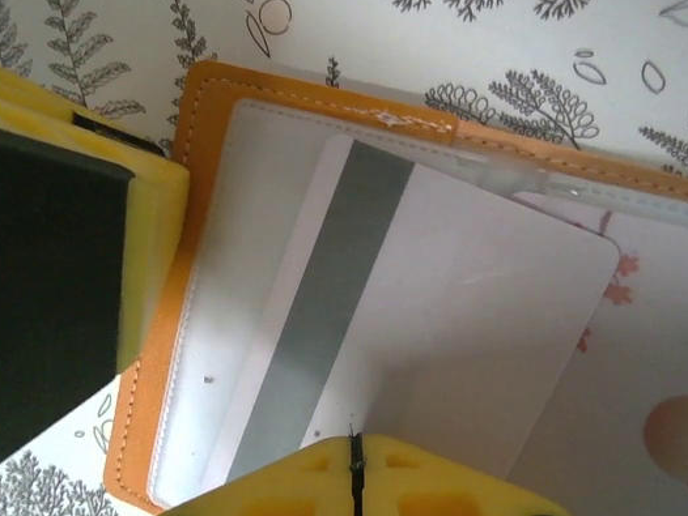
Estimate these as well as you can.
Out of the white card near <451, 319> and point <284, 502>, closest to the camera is point <284, 502>.
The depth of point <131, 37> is 11.4 cm.
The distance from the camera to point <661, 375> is 8.9 cm.
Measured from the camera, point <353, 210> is 9.9 cm away.
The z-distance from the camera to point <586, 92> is 9.1 cm.
